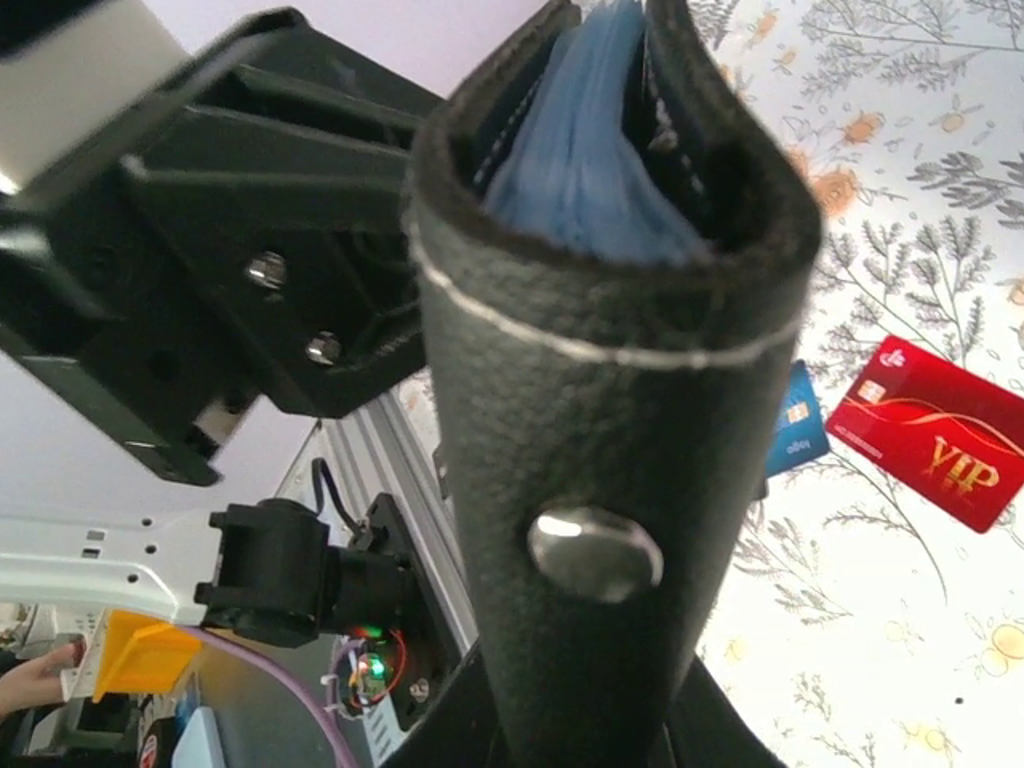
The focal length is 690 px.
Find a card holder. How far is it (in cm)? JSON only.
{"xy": [608, 364], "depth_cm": 3.6}
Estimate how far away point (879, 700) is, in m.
0.273
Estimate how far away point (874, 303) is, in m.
0.329
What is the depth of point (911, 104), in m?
0.349
